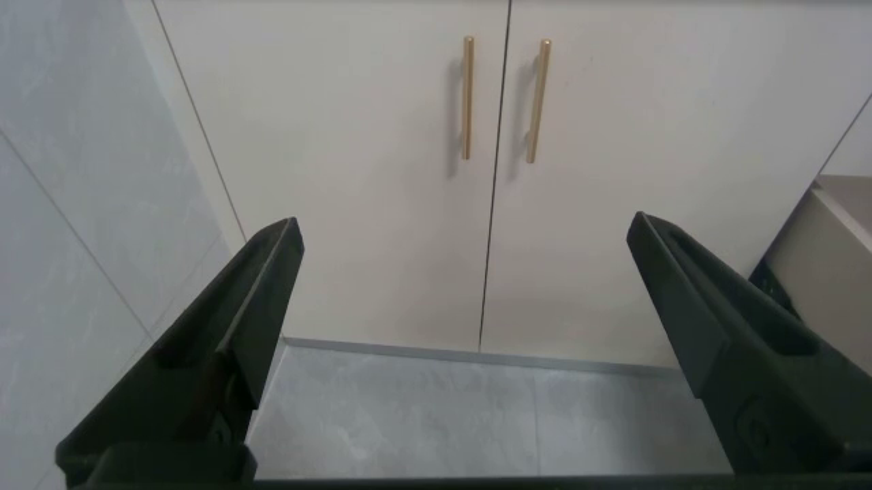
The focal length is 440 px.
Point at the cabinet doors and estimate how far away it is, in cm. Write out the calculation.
Position in the image: (572, 191)
Edge pixels: (498, 162), (805, 189)
Size in pixels = √((805 − 498)² + (189 − 162)²) = 308 px
Actual size ≈ 39.3 cm
Depth = focal length × actual size ÷ size in pixels = 440 × 39.3 ÷ 308 = 56.1 cm
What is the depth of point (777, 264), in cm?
61.9
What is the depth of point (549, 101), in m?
0.512
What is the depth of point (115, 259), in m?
0.511
